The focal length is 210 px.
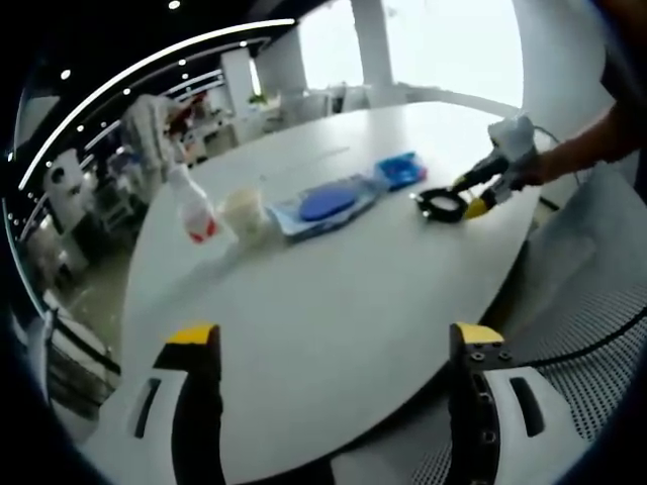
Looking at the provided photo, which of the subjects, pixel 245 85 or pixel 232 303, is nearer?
pixel 232 303

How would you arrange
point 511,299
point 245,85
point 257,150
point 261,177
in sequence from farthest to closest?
point 245,85
point 257,150
point 261,177
point 511,299

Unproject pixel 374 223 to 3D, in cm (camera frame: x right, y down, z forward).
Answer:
(7.1, -2.5, 35.4)

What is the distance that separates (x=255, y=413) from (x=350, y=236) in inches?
11.02

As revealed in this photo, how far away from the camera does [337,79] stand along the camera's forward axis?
2.970m

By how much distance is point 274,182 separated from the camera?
0.538 metres

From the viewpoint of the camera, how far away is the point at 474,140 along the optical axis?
2.115 ft

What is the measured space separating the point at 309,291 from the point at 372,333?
0.321 ft

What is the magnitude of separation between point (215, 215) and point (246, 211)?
4.8 cm

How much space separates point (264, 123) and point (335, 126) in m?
2.383

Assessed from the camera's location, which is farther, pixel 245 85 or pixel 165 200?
pixel 245 85

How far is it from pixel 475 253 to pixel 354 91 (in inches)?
91.76

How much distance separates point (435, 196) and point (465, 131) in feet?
2.195

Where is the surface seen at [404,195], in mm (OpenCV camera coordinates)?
(146, -86, 407)

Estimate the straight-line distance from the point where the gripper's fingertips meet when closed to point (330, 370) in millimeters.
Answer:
107

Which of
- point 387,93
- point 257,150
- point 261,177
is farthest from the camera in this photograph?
point 387,93

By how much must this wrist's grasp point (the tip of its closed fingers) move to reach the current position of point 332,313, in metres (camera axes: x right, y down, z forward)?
(0.003, 0.038, 0.118)

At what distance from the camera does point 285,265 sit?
0.312 metres

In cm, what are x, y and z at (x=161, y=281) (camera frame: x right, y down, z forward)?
(-33.2, 8.3, 31.4)

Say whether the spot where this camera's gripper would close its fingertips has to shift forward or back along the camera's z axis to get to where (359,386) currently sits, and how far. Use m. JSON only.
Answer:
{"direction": "forward", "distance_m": 0.049}

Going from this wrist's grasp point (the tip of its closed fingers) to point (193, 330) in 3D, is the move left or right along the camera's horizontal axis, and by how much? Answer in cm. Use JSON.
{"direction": "left", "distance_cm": 6.7}

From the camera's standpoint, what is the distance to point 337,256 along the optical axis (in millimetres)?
311

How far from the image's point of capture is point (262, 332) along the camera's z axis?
0.231m

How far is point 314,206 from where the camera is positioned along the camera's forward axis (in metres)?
0.392

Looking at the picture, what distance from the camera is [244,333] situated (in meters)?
0.231

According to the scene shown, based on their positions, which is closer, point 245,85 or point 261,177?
point 261,177

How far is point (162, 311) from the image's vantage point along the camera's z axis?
0.854 feet
